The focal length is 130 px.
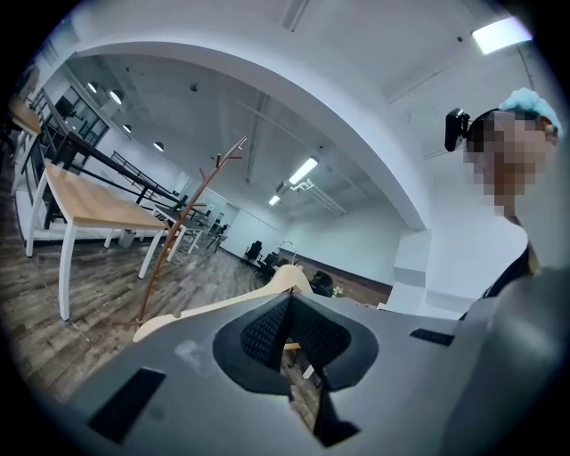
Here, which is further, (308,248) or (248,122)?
(308,248)

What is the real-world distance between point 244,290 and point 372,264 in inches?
105.00

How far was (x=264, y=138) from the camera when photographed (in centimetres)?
297.9

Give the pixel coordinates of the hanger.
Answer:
[223, 304]

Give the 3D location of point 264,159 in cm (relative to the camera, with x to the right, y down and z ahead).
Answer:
(-71.0, -204.7, 380.3)

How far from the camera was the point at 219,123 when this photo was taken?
3.030 meters

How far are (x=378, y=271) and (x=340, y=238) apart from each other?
124.8 centimetres

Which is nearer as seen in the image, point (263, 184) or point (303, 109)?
point (303, 109)

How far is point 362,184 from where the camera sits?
2.447m

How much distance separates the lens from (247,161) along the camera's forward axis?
4.348 m

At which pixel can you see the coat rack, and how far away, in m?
(183, 216), 0.665 m

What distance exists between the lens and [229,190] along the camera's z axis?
18.604ft

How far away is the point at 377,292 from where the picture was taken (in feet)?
5.220

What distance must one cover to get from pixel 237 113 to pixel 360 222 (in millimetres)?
3698

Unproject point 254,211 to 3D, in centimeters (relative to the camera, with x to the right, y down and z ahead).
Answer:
(-149.3, -70.8, 592.2)

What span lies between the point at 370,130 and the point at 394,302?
6.043 ft

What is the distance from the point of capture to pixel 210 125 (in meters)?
3.215

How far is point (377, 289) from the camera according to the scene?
5.300 ft

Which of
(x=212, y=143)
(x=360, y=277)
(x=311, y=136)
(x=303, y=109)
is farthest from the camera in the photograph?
(x=212, y=143)
